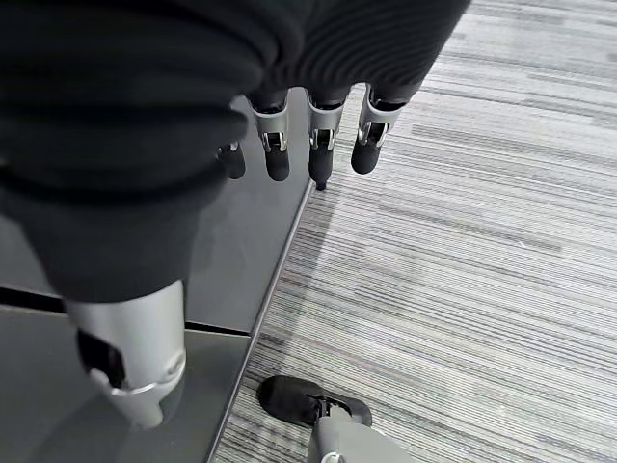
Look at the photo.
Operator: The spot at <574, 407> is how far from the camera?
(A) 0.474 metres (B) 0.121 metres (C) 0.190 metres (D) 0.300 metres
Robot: A
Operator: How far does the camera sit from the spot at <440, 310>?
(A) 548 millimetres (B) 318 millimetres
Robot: A
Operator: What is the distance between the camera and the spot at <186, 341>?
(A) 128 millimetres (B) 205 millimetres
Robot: B
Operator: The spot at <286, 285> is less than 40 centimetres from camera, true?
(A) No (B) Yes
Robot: A
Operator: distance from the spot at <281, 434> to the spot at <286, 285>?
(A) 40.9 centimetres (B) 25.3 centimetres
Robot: B
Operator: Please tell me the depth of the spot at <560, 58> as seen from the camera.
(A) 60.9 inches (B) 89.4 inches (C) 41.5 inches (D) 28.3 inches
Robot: D
